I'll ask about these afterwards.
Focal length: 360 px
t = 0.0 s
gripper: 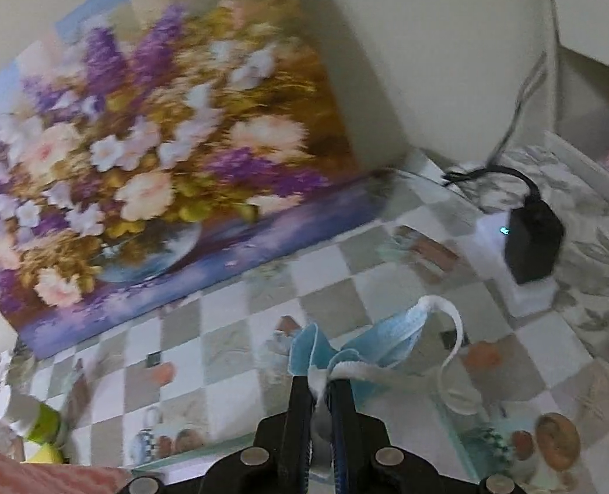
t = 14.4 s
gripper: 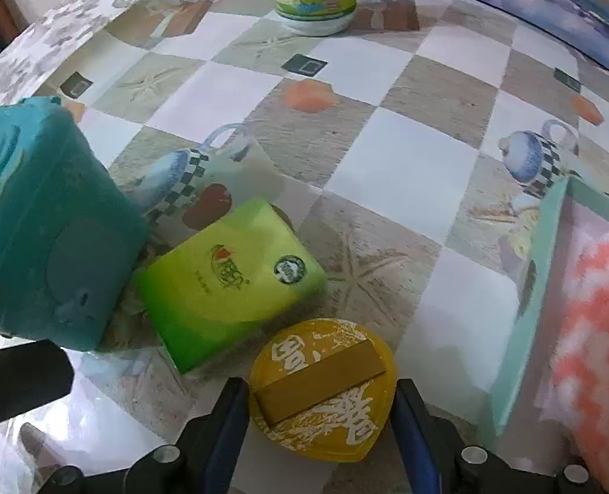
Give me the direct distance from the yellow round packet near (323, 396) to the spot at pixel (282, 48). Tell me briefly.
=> roughly 22.5 cm
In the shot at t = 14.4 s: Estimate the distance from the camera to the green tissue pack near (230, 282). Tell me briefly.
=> About 12.8 cm from the camera.
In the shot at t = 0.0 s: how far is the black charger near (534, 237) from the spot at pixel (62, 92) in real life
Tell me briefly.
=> The distance is about 50.3 cm.
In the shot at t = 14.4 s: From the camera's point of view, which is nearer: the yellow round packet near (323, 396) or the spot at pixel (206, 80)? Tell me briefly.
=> Should be the yellow round packet near (323, 396).
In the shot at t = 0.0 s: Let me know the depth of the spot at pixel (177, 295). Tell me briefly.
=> Depth: 46.7 cm.
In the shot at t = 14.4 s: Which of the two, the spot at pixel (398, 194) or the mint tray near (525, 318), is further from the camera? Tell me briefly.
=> The farther one is the spot at pixel (398, 194).
